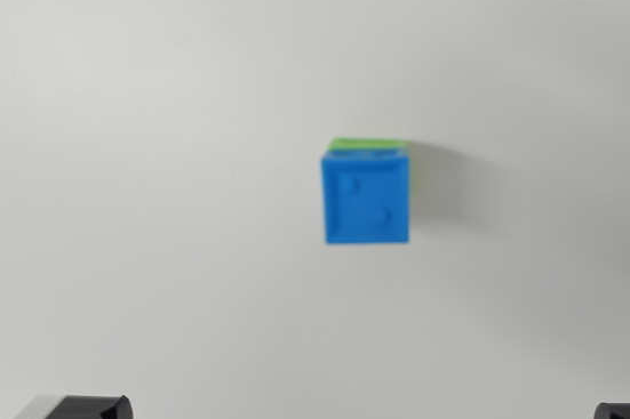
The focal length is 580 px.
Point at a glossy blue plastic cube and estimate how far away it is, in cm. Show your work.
Position in the image: (364, 182)
Endpoints: (324, 195), (407, 195)
Size in the image = 407 - 324 = 83 px
Physical size ~ 5.2 cm
Depth = focal length * physical size / size in the image = 580 * 5.2 / 83 = 36.3 cm
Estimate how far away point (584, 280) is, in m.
0.478
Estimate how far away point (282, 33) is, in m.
0.427
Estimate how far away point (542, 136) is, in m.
0.447
